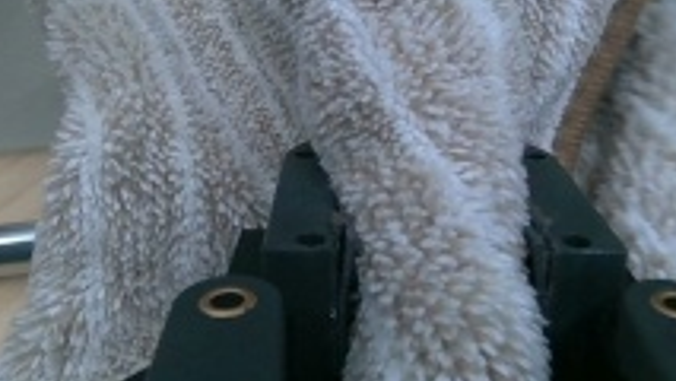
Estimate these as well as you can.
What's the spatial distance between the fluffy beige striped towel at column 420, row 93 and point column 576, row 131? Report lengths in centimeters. 3.7 centimeters
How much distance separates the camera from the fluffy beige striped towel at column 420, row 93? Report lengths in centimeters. 9.2 centimeters
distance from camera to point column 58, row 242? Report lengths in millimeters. 108 millimeters
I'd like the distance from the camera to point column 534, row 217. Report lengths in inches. 3.3 inches
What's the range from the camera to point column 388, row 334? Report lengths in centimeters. 7.9 centimeters
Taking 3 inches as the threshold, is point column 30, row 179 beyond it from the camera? Yes
